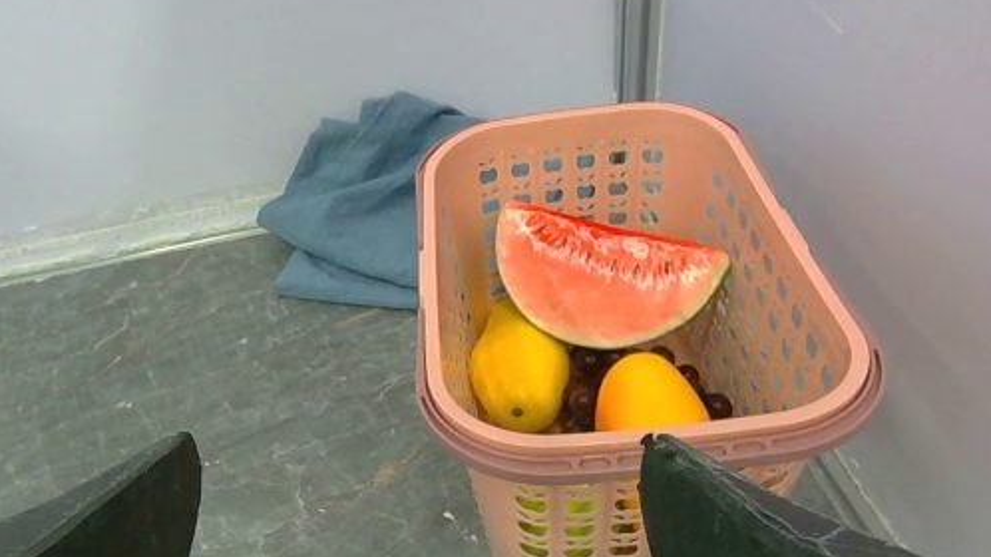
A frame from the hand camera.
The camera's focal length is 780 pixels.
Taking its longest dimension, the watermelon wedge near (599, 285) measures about 5.2 inches.
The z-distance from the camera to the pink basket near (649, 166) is 20.4 inches.
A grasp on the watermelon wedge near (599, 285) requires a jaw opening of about 3.1 inches.
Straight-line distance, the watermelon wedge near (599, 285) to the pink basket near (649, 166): 3.7 inches.
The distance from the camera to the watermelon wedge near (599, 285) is 19.6 inches.
